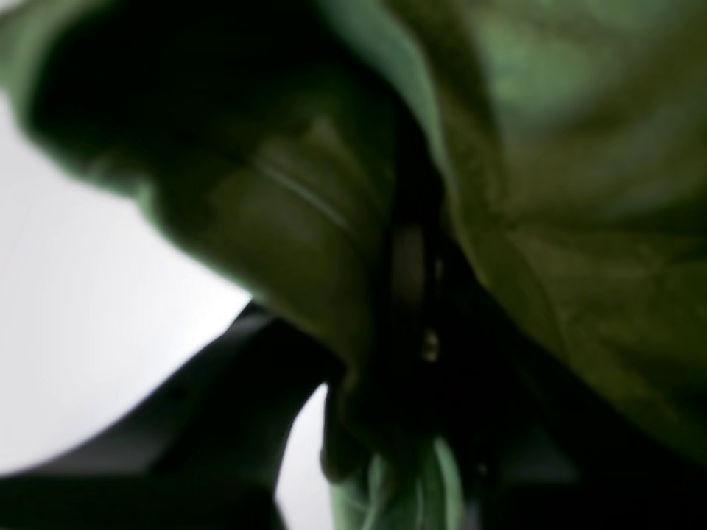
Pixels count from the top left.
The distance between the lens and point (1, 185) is 16 centimetres.
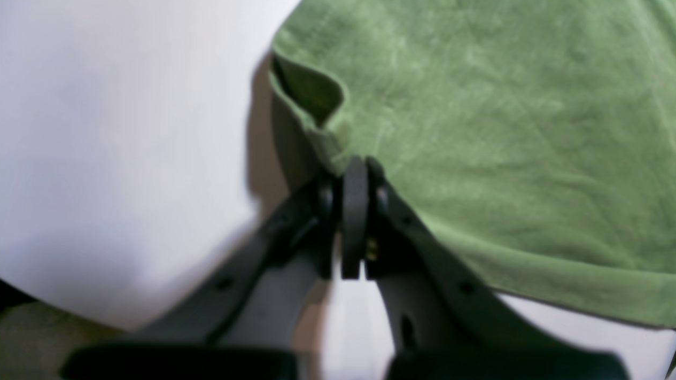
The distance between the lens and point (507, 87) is 14 centimetres.
